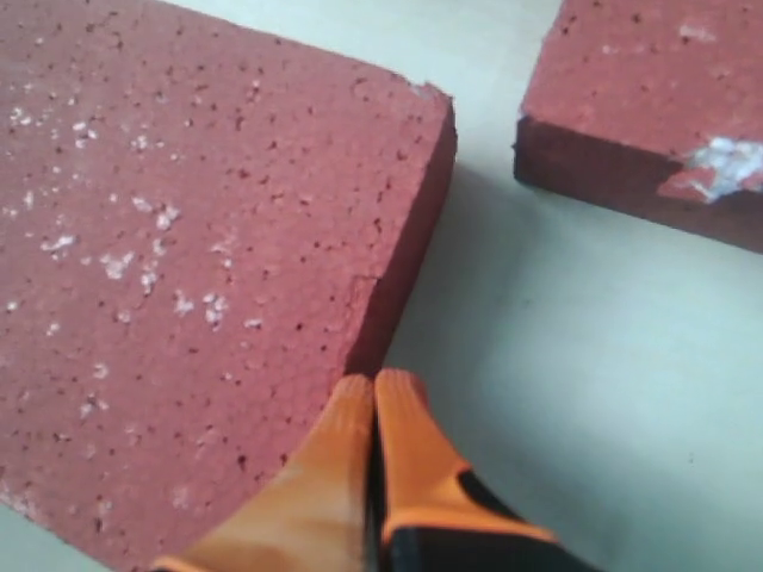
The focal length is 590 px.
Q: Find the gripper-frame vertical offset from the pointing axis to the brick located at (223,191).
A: 4.1 cm up
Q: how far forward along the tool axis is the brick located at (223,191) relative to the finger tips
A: around 2.4 cm
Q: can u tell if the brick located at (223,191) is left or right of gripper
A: left
